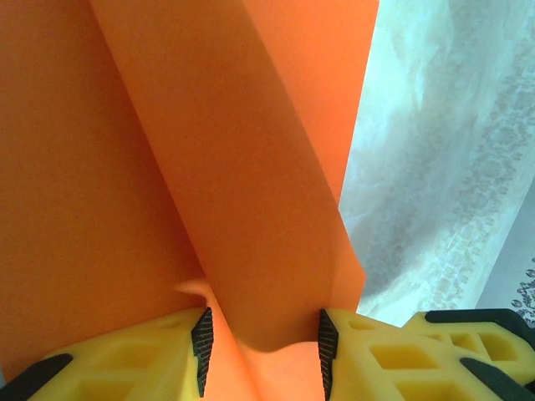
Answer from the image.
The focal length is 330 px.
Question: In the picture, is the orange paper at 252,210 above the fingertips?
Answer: yes

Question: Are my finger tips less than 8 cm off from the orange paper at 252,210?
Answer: yes

